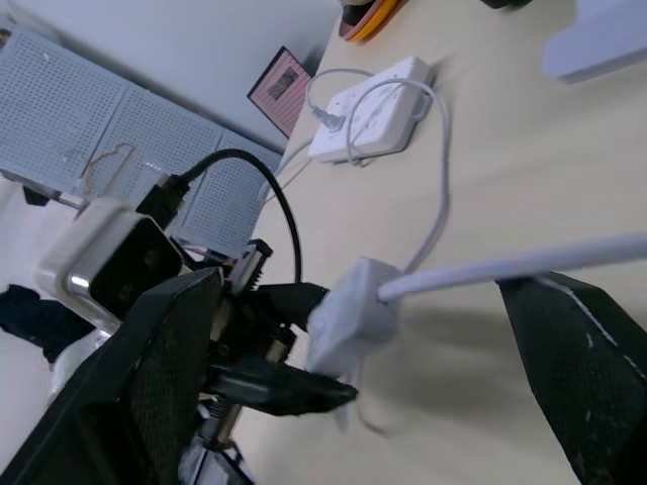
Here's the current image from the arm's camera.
[request] Can you tell how far the switch at (348, 314) is from the camera? Report lengths in cm.
[reply] about 12 cm
[request] Please tell me the depth of point (434, 149) as seen from the camera. Report lengths in cm.
[reply] about 33 cm
[request] Find the distance between point (156, 315) and the switch at (348, 314). Report lengths in cm.
[reply] about 7 cm
[request] Which one's nearer, point (444, 170) or point (612, 391)?
[reply] point (612, 391)
[request] how far between point (434, 149) and point (387, 146)
Report lengths in cm.
[reply] about 5 cm
[request] depth of point (156, 315)
Report lengths in cm.
[reply] about 7 cm
[request] So how far is point (612, 391) from point (412, 58)? Report lengths in cm.
[reply] about 36 cm
[request] depth of point (406, 80)
Report lengths in cm.
[reply] about 36 cm
